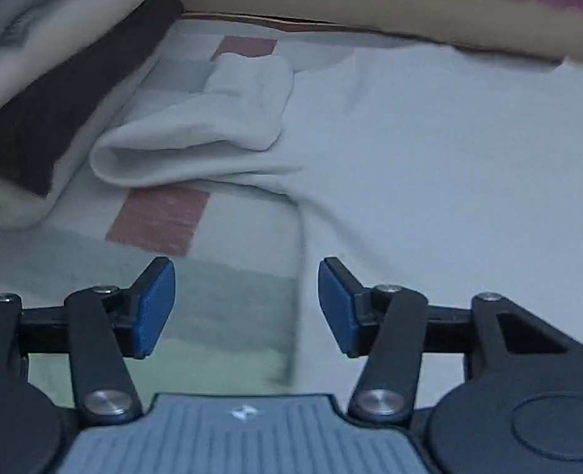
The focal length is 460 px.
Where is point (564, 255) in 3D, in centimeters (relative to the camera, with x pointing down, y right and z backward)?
(2.3, 22.2, -33.2)

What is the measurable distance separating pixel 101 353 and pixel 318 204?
297 millimetres

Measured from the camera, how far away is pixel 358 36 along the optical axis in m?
0.545

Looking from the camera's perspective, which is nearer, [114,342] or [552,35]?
[114,342]

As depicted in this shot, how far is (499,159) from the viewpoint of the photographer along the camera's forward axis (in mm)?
400

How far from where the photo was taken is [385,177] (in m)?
0.383

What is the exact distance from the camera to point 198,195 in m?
0.379

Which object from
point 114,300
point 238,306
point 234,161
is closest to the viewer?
point 114,300

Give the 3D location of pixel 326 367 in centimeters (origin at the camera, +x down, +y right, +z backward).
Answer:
(8.1, 2.3, -28.1)

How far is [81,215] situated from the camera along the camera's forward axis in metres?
0.360

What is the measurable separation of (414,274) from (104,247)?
23.4 cm

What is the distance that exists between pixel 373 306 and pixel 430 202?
0.273 m

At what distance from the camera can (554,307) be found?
303mm

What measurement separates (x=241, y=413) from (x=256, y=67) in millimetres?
480

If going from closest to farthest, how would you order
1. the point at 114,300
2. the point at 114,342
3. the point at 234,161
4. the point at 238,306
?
the point at 114,342 < the point at 114,300 < the point at 238,306 < the point at 234,161

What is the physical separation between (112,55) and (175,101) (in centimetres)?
8.4

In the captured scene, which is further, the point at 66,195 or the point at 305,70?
the point at 305,70

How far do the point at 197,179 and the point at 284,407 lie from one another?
1.123 ft

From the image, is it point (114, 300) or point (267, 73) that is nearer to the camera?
point (114, 300)

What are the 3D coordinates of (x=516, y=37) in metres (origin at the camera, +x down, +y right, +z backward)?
(-0.235, 0.288, -0.492)

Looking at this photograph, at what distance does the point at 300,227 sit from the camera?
14.08 inches

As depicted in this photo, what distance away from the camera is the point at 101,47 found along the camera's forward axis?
38.9cm

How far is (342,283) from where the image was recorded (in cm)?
12.6
